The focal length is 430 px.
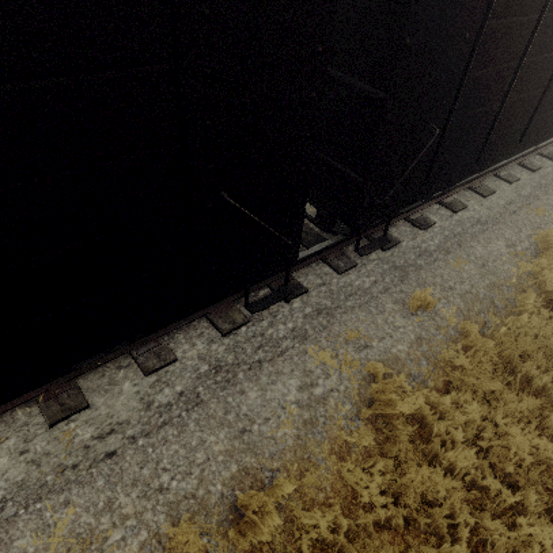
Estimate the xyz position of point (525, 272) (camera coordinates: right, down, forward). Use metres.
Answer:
(4.30, -0.05, 7.39)

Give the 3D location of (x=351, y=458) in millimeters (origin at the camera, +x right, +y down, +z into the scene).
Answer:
(867, 2114, 4888)

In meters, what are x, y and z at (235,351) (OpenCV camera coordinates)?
(-0.49, 0.93, 5.30)

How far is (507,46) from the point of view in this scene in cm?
520

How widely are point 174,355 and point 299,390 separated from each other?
1526mm

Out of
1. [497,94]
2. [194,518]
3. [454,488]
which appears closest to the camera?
[194,518]

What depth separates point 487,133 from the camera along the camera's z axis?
6.22 metres

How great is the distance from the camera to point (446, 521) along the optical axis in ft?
14.0

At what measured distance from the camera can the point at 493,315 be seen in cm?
666

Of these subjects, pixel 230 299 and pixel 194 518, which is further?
pixel 230 299

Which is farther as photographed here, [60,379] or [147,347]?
[147,347]

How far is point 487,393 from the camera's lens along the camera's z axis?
18.4 feet

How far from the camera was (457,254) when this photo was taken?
738 cm

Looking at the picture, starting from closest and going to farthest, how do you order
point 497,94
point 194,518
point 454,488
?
point 194,518 < point 454,488 < point 497,94

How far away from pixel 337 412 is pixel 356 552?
4.70 ft

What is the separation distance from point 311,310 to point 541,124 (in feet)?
17.3

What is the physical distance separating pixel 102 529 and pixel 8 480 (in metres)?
0.99

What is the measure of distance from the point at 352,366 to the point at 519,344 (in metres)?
2.37

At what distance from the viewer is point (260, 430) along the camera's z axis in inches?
184

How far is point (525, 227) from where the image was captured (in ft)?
27.0

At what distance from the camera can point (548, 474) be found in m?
5.08

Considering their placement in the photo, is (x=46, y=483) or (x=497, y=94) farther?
(x=497, y=94)

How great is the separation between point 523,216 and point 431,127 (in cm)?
465
